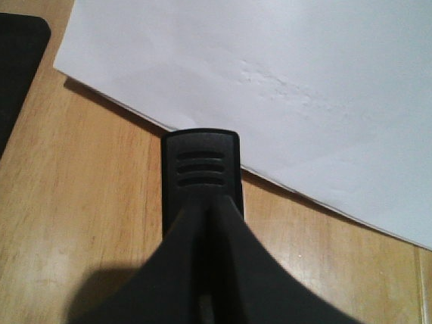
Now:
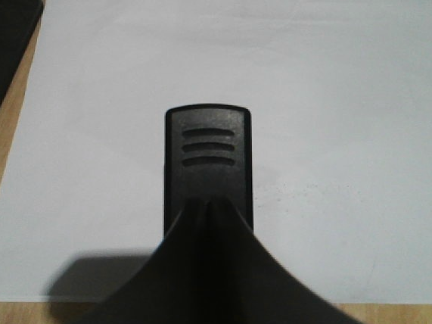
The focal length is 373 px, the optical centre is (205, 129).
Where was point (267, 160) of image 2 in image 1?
[261, 171]
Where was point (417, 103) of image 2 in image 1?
[399, 115]
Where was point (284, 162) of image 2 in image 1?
[277, 173]
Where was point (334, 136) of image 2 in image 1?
[322, 148]
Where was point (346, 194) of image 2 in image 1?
[335, 202]
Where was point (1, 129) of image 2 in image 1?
[15, 149]
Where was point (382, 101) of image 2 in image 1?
[367, 113]
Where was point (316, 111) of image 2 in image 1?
[306, 125]
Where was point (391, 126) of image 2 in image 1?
[375, 137]
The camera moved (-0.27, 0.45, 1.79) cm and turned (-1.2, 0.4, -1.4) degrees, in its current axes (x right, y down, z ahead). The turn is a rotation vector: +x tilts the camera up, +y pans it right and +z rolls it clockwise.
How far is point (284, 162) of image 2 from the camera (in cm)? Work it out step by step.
In image 1: (277, 173)
Lens distortion: small
Corrected for the turn = (277, 173) rotated by (1.2, -0.4, 1.4) degrees = (273, 167)
Disparity in x = 273 - 284 = -11 px
Pixels from centre = 273 - 205 = 68 px
Depth = (focal length · move right - pixels from centre · move ahead) / disparity = (373 · (-0.27) - 68 · 1.79) / (-11) = (-100.71 - 121.72) / (-11) = -222.43 / (-11) = 20.2 cm
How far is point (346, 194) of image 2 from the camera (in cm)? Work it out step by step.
In image 1: (335, 202)
Lens distortion: small
Corrected for the turn = (335, 202) rotated by (1.2, -0.4, 1.4) degrees = (330, 197)
Disparity in x = 330 - 346 = -16 px
Pixels from centre = 330 - 205 = 125 px
Depth = (focal length · move right - pixels from centre · move ahead) / disparity = (373 · (-0.27) - 125 · 1.79) / (-16) = (-100.71 - 223.75) / (-16) = -324.46 / (-16) = 20.3 cm
